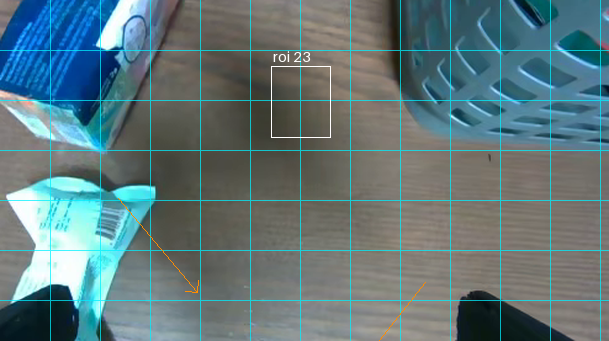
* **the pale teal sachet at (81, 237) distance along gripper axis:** 104 mm
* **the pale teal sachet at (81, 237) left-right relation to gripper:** left
